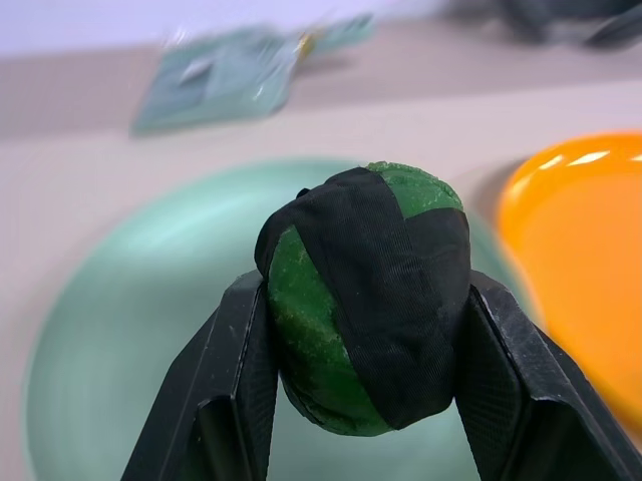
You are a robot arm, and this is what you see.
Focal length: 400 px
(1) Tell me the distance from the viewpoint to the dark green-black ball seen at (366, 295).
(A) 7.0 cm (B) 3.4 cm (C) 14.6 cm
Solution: (A)
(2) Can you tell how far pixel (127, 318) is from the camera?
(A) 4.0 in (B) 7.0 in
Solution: (B)
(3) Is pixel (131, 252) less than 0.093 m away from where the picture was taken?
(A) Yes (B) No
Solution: (B)
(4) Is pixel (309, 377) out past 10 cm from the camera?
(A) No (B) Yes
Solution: (A)
